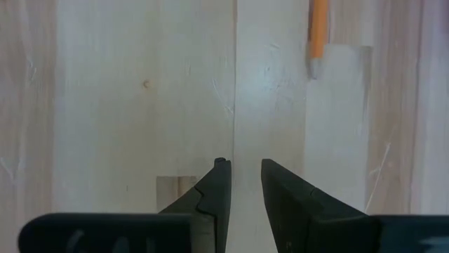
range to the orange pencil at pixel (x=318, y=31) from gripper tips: 0.092 m
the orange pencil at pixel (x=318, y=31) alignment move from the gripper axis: right 0.045 m, then up 0.062 m
